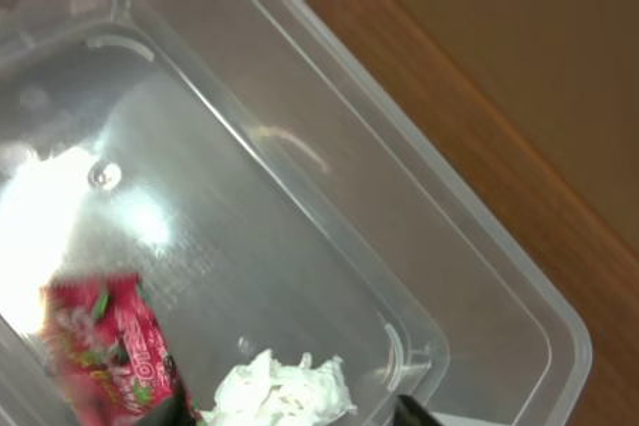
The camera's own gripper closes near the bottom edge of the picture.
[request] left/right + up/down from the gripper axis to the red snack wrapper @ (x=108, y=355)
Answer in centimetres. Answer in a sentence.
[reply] The in-plane displacement from the gripper axis to the red snack wrapper @ (x=108, y=355) amounts to 8.1 centimetres to the left and 5.6 centimetres down.
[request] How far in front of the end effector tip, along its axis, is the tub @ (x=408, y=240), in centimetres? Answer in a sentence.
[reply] Moving straight along its axis, the tool tip reaches the level of the tub @ (x=408, y=240) after 15.0 centimetres.
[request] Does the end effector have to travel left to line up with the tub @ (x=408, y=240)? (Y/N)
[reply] N
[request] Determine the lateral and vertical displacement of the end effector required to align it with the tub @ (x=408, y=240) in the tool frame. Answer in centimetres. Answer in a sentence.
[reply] To center the tub @ (x=408, y=240) on the tool axis, the gripper moves 6.0 centimetres to the right and 2.7 centimetres down.
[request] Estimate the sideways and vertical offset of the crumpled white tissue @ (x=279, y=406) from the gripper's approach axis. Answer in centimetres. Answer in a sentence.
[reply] In the tool frame, pointing the fingers straight at the crumpled white tissue @ (x=279, y=406) calls for a shift of 0.6 centimetres to the left and 8.0 centimetres down.
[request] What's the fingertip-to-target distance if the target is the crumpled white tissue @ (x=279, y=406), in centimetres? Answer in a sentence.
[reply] The distance from the fingertips to the crumpled white tissue @ (x=279, y=406) is 11.8 centimetres.
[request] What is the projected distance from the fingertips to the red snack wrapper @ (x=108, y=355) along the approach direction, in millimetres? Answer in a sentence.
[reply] For the fingertips to be even with the red snack wrapper @ (x=108, y=355), the arm must advance 92 millimetres.
